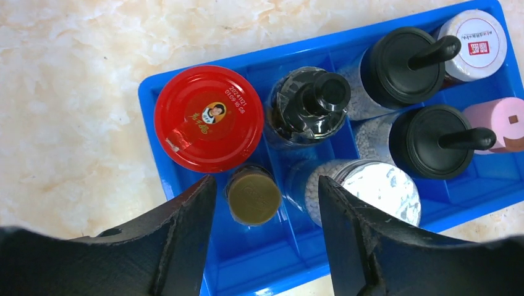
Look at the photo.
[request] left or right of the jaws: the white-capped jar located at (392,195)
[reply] Right.
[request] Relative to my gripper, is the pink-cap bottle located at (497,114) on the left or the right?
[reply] Right.
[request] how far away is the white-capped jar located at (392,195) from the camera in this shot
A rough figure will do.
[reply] Approximately 6 in.
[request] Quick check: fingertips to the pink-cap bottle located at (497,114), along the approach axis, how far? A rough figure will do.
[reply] Approximately 3 in.
